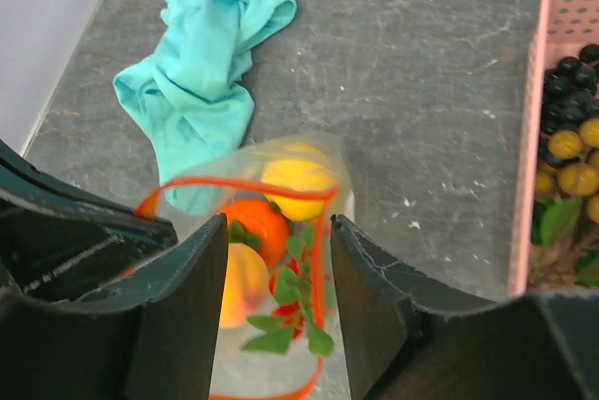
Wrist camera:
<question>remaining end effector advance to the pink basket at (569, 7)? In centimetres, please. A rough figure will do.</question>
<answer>26 cm.</answer>
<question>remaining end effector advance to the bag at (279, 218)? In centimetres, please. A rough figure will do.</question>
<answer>14 cm.</answer>
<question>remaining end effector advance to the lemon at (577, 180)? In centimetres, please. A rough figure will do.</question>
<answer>11 cm.</answer>
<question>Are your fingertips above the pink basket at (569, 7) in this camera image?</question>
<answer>No.</answer>
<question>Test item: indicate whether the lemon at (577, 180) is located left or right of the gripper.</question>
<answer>Right.</answer>
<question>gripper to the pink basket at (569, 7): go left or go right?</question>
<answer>Right.</answer>
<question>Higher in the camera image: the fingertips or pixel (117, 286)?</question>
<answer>The fingertips.</answer>
